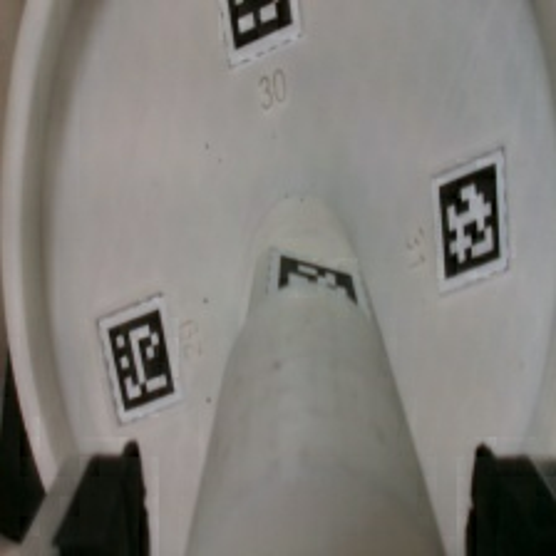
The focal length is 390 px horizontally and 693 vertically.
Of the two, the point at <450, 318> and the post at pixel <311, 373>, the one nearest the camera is the post at pixel <311, 373>.
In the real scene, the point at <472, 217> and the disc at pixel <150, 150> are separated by 12 centimetres, point to point.
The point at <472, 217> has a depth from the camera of 14 centimetres.
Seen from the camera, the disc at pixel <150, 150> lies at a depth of 14 centimetres.
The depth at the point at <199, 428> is 15 centimetres.
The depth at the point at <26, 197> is 13 centimetres.
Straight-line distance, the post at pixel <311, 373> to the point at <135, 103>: 10 centimetres.
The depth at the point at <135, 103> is 14 centimetres.
